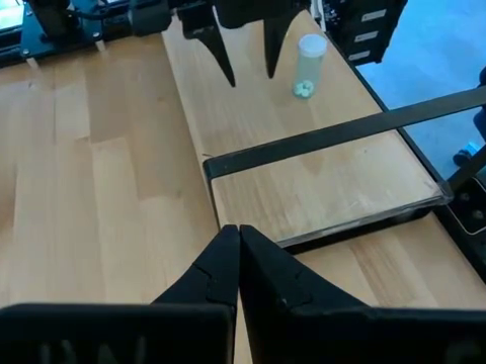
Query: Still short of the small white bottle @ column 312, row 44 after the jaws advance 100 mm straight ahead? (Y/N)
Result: Y
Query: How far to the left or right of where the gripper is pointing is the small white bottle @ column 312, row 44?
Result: Right by 88 mm
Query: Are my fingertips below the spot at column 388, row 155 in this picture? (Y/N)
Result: Y
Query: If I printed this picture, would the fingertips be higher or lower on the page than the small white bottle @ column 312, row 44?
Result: Lower
